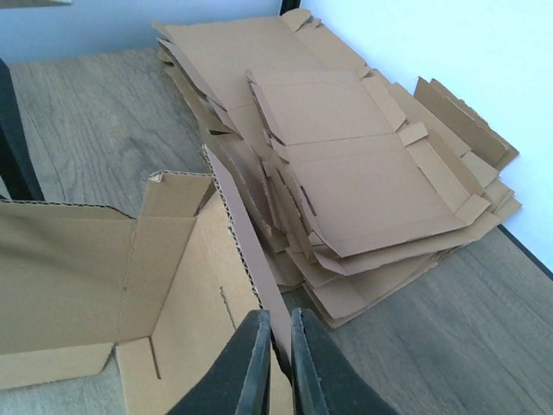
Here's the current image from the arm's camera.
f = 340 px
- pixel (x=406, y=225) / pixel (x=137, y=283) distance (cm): 34.2
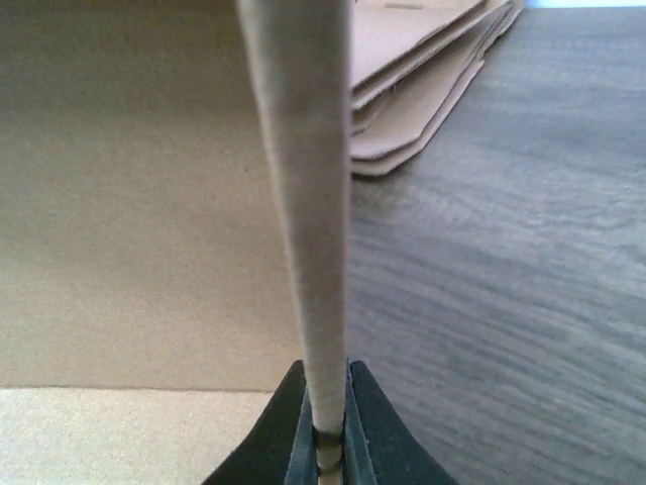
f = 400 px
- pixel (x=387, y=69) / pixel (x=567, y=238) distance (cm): 17.6
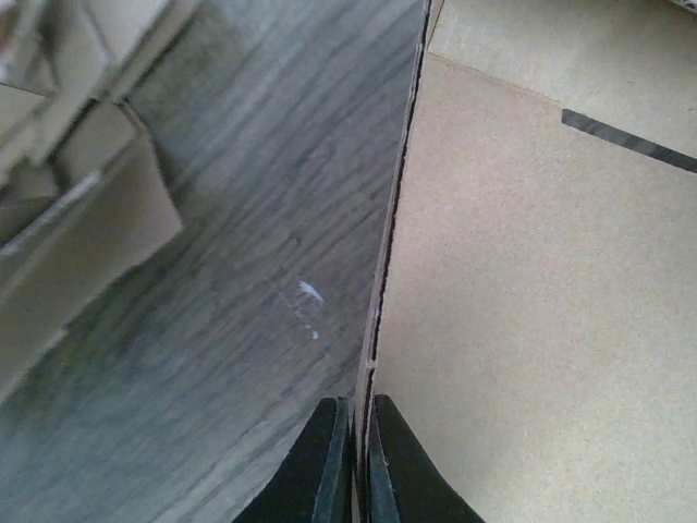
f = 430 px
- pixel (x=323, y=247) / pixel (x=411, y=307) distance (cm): 4.2
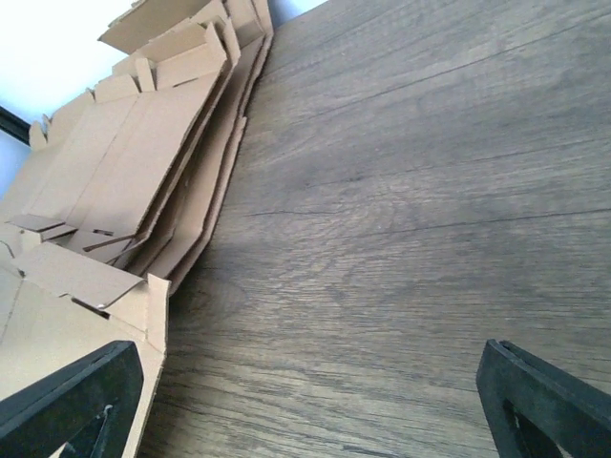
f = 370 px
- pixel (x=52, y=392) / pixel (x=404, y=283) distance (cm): 16.3
